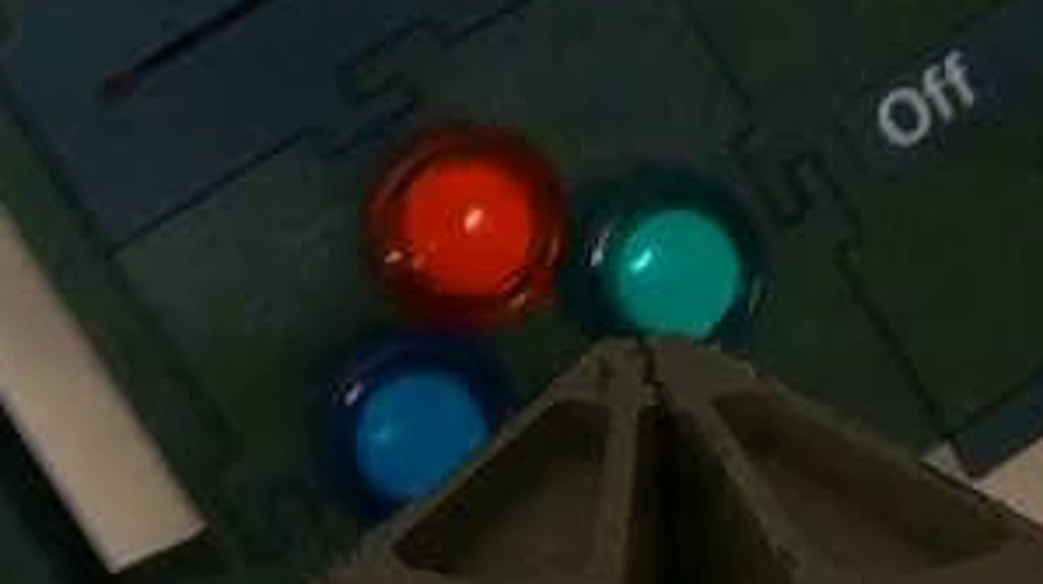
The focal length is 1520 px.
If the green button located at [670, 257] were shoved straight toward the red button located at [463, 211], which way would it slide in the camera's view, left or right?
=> Left
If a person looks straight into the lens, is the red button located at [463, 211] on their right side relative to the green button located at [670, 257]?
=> Yes
